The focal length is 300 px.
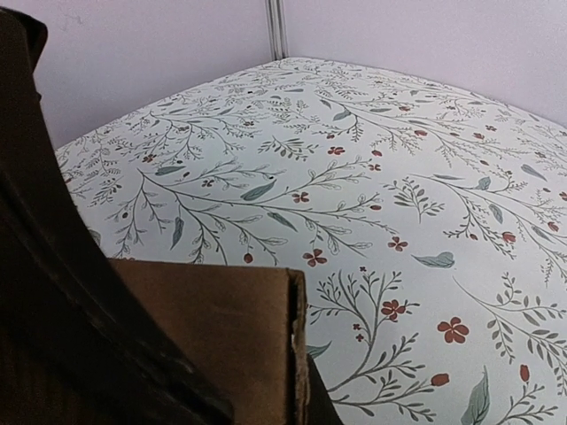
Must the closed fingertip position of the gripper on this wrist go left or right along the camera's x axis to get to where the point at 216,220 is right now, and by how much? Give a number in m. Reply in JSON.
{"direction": "left", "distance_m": 0.052}

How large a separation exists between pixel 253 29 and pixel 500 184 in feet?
2.084

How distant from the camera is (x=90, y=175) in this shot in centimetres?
31.0

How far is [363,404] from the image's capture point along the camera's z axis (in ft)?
0.370

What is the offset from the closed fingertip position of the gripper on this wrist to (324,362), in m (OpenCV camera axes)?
(0.018, 0.020, 0.039)

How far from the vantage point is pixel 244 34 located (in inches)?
24.34

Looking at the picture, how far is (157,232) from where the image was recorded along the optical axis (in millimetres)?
218

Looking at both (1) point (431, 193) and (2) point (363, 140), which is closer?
(1) point (431, 193)

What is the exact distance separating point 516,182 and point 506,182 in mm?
12

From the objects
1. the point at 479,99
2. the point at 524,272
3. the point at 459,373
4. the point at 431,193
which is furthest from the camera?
the point at 479,99

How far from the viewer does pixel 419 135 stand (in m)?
0.298

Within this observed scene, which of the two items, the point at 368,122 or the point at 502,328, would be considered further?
the point at 368,122

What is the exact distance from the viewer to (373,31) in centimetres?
50.0

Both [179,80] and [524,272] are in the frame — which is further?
[179,80]

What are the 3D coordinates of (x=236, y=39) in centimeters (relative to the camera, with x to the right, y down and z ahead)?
(-11.2, -39.2, 61.1)

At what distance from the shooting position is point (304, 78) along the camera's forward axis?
0.499 metres

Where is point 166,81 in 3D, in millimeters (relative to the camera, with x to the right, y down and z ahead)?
(-240, -261, 543)

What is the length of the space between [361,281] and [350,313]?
23 mm

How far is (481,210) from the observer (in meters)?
0.200

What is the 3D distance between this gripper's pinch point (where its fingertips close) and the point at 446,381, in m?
0.083

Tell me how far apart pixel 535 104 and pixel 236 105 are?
472 millimetres

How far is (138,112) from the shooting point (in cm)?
47.2

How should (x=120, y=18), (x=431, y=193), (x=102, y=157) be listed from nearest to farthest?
(x=431, y=193)
(x=102, y=157)
(x=120, y=18)

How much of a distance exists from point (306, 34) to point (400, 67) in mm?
250

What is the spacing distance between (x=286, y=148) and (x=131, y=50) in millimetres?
409

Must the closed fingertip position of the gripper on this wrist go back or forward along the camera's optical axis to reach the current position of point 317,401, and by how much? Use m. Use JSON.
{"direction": "back", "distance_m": 0.029}

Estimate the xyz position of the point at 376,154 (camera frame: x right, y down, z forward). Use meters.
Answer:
(0.087, -0.053, 0.274)
